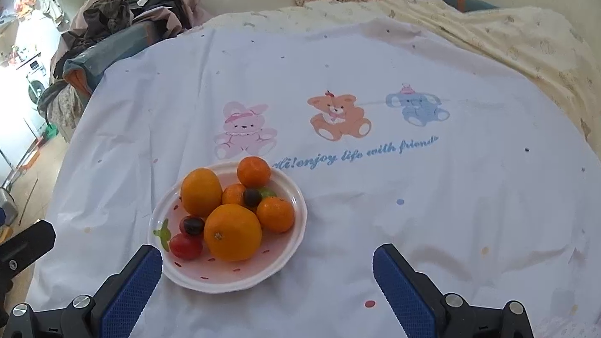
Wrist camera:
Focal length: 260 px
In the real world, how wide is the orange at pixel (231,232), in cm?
6.2 cm
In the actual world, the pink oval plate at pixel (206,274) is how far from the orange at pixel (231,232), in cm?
6.4 cm
